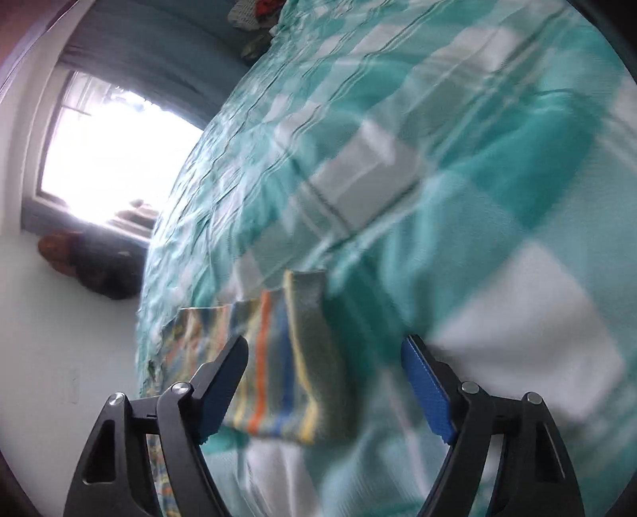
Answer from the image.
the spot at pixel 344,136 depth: 0.223 meters
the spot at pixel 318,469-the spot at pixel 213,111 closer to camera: the spot at pixel 318,469
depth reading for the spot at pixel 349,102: 0.237 meters
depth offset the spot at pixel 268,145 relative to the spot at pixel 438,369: 0.282 meters
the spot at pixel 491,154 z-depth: 0.111 meters
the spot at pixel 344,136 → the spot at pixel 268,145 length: 0.195 meters
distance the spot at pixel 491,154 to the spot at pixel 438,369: 0.129 meters
